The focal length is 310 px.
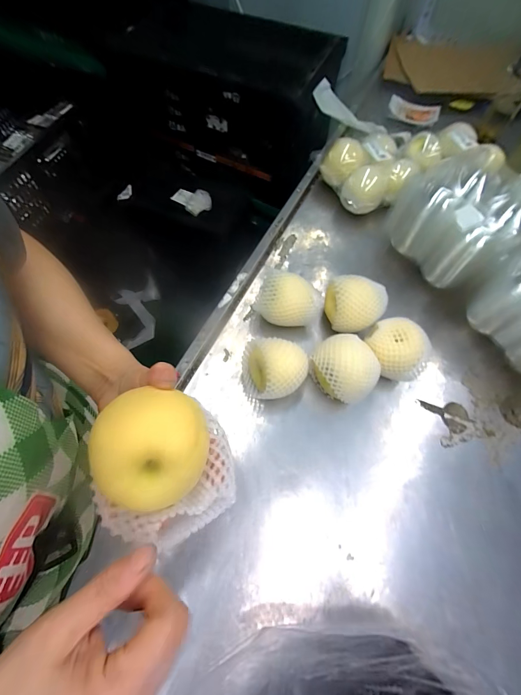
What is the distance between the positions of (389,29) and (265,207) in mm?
772

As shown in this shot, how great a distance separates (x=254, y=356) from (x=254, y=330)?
0.353 ft

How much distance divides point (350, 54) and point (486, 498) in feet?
4.505

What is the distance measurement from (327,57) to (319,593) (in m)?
1.271

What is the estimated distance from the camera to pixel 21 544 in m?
0.222

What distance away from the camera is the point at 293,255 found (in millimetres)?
654

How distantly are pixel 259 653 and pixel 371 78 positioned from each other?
5.087ft

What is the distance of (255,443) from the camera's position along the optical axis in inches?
19.36

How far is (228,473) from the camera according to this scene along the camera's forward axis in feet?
0.796

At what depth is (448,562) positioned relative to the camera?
1.404ft

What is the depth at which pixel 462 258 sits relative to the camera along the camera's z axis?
0.556 meters

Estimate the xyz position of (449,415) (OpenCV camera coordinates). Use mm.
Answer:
(316, 113, 511)

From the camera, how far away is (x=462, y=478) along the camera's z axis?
472 millimetres

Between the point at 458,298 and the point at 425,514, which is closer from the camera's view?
the point at 425,514

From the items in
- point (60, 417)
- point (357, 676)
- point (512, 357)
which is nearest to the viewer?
point (60, 417)

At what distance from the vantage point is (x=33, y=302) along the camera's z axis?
0.276 meters

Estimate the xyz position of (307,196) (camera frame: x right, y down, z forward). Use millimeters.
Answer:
(112, -356, 721)

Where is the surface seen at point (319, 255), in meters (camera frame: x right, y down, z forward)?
(0.126, -0.198, 0.654)

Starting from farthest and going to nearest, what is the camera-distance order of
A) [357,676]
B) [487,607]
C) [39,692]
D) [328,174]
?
1. [328,174]
2. [487,607]
3. [357,676]
4. [39,692]

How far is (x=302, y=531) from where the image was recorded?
440 millimetres

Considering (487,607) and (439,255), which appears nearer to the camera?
(487,607)

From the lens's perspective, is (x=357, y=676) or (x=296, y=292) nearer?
(x=357, y=676)

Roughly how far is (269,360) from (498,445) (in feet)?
1.300
